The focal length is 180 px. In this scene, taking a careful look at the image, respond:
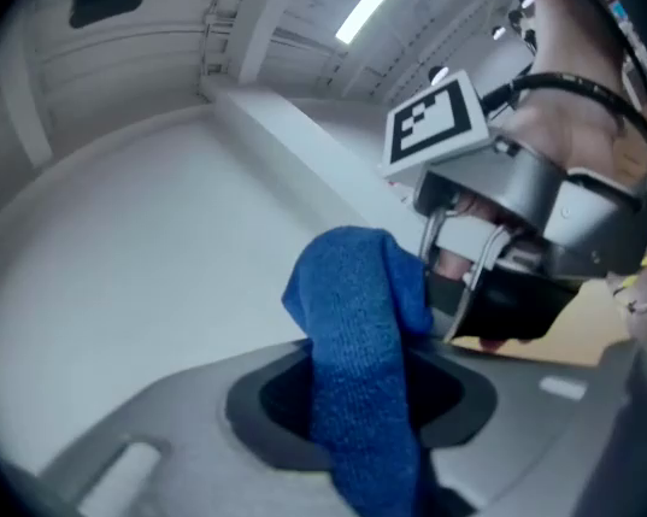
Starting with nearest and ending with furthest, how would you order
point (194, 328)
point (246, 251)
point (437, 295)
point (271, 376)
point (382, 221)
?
point (271, 376)
point (437, 295)
point (194, 328)
point (246, 251)
point (382, 221)

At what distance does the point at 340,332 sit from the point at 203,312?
0.870 meters

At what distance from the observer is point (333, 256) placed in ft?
0.263

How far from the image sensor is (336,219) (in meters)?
1.118

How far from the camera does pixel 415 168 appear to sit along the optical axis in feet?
0.307

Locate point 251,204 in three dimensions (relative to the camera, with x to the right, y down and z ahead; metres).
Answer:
(-0.435, -0.317, 1.034)

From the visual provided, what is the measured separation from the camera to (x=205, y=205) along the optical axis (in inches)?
35.54

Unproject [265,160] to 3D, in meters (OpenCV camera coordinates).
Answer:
(-0.416, -0.668, 1.151)

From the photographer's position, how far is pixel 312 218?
46.76 inches

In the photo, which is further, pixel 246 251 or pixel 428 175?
pixel 246 251

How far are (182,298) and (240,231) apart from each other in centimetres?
42.9

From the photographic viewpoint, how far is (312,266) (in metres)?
0.082

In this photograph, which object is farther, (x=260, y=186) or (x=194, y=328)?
(x=260, y=186)

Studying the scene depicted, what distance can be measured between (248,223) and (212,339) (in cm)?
60.5

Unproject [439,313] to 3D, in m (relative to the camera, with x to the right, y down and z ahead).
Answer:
(0.060, 0.030, 0.082)

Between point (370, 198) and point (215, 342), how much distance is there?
3.861 feet

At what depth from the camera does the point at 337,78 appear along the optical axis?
1867 millimetres

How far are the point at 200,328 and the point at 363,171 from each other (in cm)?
137.2

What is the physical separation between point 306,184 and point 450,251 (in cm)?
111.1

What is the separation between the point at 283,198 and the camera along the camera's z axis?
3.785 feet

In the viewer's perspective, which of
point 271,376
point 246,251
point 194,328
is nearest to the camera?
point 271,376

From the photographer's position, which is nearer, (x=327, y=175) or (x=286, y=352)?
(x=286, y=352)

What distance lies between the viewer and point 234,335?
29.47 inches
